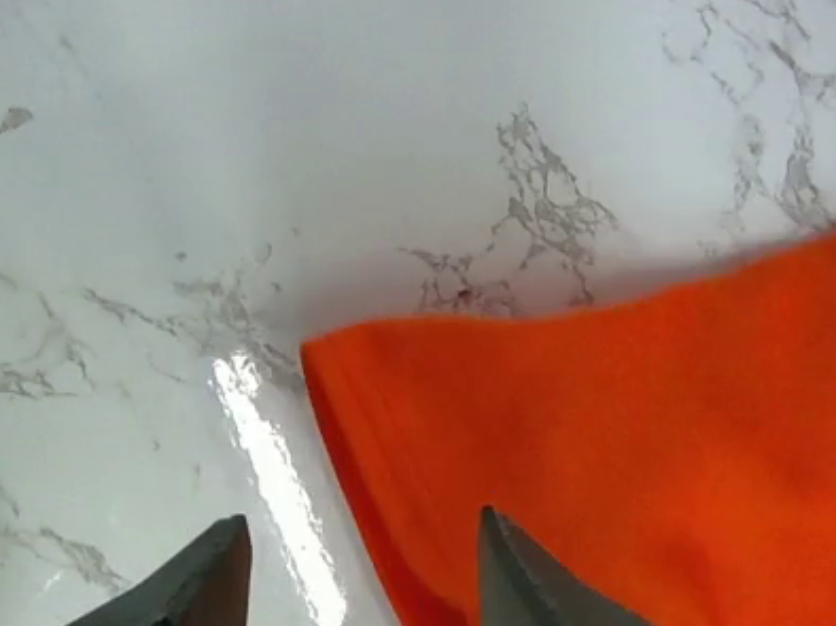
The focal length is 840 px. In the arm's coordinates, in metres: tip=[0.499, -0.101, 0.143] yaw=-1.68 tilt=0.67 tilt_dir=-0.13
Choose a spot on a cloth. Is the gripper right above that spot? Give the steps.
Cloth: pixel (777, 453)
Where the gripper would land: (357, 420)
Gap right in the image: about 0.133 m
Gap up in the image: about -0.013 m
Image right, in the arm's axes = (cos(yaw), sin(yaw)) = (cos(-1.68), sin(-1.68)) = (-0.109, -0.994)
Image up, in the arm's axes = (-sin(yaw), cos(yaw)) = (0.994, -0.109)
Move = gap right * image right + gap up * image up = 0.133 * (-0.109, -0.994) + (-0.013) * (0.994, -0.109) = (-0.027, -0.131) m
Target = tip + move = (0.499, -0.101) + (-0.027, -0.131) = (0.472, -0.232) m
Distance to move = sqrt((-0.027)^2 + (-0.131)^2) = 0.134 m
Lined up (within 0.02 m)? 0.134 >= 0.02, so no
